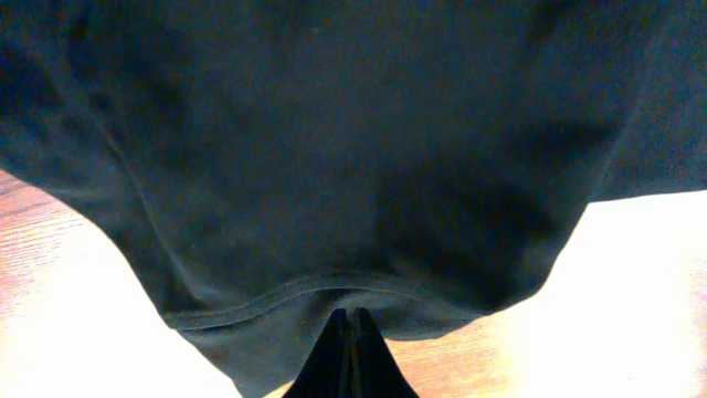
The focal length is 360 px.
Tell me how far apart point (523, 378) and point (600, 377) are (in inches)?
2.41

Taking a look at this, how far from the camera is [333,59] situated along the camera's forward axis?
0.13 meters

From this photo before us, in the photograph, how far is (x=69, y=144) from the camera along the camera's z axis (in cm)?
14.1

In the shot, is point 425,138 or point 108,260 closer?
point 425,138

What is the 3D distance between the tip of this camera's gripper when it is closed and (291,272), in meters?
0.07

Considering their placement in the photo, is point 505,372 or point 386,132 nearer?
point 386,132

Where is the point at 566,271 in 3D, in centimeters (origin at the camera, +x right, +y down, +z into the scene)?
(11.9, 4.0, 20.0)

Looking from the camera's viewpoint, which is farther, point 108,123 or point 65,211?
point 65,211

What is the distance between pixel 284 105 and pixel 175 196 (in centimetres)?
5.7

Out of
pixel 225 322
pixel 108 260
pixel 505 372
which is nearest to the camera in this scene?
pixel 225 322

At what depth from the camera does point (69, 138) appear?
14.0cm

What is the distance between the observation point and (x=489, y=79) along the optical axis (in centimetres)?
13.4

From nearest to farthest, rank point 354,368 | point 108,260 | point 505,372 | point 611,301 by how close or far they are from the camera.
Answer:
point 354,368 < point 108,260 < point 611,301 < point 505,372

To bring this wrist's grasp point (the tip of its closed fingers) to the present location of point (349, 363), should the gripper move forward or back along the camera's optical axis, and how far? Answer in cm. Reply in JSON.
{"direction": "back", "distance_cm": 2.2}

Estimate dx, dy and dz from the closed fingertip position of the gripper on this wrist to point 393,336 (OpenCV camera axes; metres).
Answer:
(0.020, 0.031, 0.074)

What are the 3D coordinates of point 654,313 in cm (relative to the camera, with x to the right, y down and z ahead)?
(19.1, 7.2, 22.5)

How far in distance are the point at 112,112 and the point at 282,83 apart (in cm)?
6.5

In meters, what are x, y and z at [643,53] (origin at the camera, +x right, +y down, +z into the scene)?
(0.102, -0.051, 0.125)

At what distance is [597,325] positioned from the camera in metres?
0.23

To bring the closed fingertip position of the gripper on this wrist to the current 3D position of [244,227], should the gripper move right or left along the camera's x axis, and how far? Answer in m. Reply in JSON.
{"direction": "left", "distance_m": 0.045}

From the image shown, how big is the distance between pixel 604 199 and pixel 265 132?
15.0cm

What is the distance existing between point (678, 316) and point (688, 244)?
6.7 centimetres

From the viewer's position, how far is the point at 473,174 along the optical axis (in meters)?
0.15

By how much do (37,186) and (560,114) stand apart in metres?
0.21

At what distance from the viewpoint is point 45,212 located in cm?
16.2

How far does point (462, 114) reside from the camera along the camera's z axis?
0.462 ft

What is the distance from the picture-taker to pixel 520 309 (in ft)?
0.71
